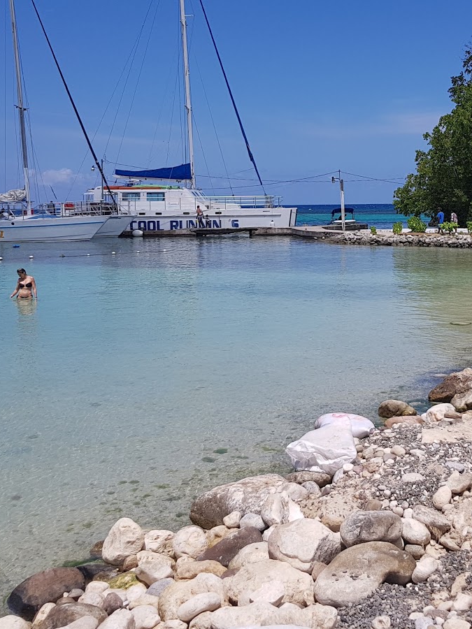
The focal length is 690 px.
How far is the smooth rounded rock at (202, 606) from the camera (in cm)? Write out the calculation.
Opposite edges: (176, 615), (221, 595)
True size ≈ 29.7 cm
Apparent size = √((221 − 176)² + (615 − 595)²) = 49 px
Distance = focal length × true size ÷ apparent size = 690 × 29.7 ÷ 49 = 418.2 cm
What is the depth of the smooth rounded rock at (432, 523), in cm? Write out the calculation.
Opposite edges: (415, 505), (446, 532)
True size ≈ 28.8 cm
Apparent size = √((446 − 415)² + (532 − 505)²) = 41 px
Distance = focal length × true size ÷ apparent size = 690 × 28.8 ÷ 41 = 484.7 cm
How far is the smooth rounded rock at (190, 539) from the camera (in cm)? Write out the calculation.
Opposite edges: (172, 543), (208, 543)
True size ≈ 28.0 cm
Apparent size = 208 − 172 = 36 px
Distance = focal length × true size ÷ apparent size = 690 × 28.0 ÷ 36 = 536.7 cm
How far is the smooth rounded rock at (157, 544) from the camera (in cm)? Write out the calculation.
Opposite edges: (143, 542), (172, 542)
True size ≈ 22.9 cm
Apparent size = 172 − 143 = 29 px
Distance = focal length × true size ÷ apparent size = 690 × 22.9 ÷ 29 = 544.9 cm
